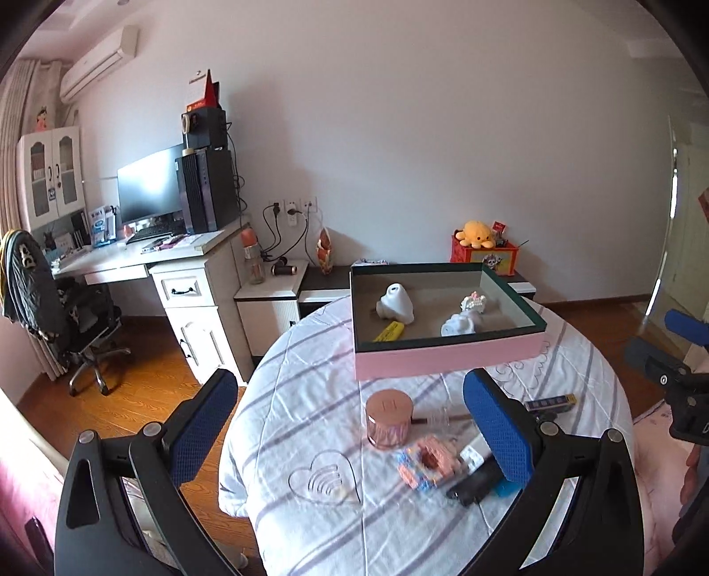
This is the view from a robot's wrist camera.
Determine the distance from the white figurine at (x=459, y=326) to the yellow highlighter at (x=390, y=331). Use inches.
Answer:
4 inches or so.
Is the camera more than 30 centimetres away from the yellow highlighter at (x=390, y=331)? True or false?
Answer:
true
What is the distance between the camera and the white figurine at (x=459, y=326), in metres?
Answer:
It's roughly 0.35 metres from the lens.
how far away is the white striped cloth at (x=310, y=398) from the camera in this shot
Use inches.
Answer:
Around 12 inches.
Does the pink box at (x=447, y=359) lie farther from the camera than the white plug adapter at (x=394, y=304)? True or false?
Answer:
false
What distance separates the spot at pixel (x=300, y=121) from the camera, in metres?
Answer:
That's 1.17 metres.
